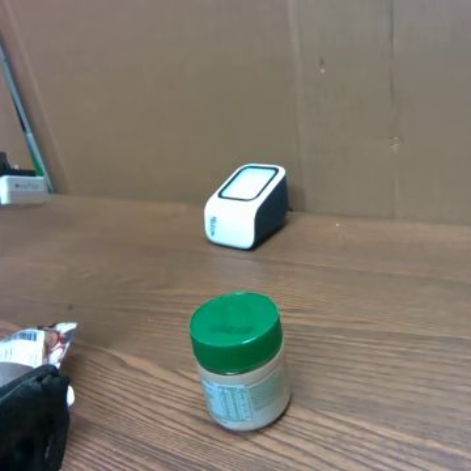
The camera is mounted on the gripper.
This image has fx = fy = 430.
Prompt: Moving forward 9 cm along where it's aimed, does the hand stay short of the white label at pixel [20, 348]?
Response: yes

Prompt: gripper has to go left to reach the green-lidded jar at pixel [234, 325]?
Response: yes

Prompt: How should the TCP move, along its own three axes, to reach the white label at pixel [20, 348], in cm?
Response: 22.3 cm left, then 15.8 cm down, then 20.1 cm forward

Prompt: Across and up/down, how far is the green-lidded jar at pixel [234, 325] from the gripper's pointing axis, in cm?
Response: 4.1 cm left, then 11.3 cm down

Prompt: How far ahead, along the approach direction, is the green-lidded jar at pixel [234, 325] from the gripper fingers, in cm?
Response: 17.5 cm

